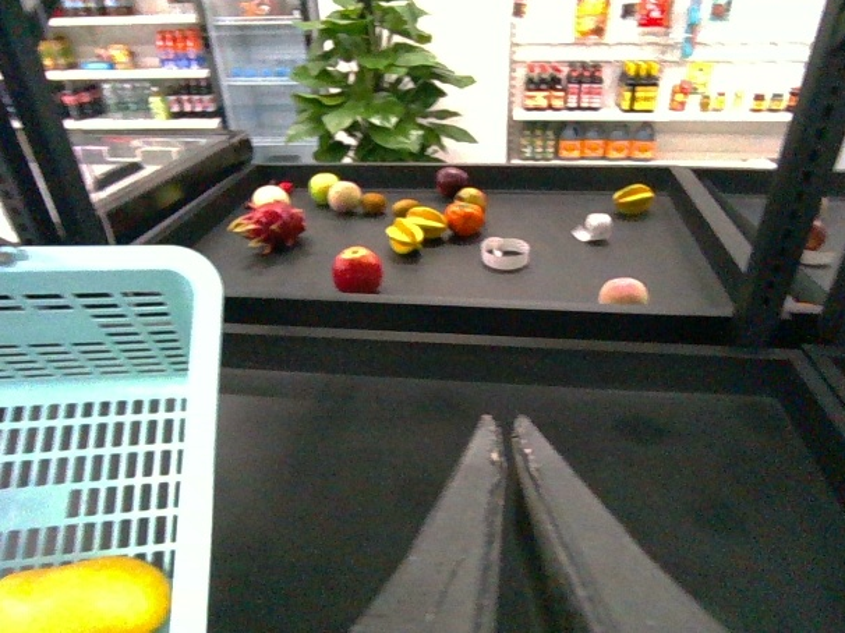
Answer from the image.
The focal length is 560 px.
Q1. What is the Euclidean distance from the gripper fingertips to the mango? Use mm.
A1. 435

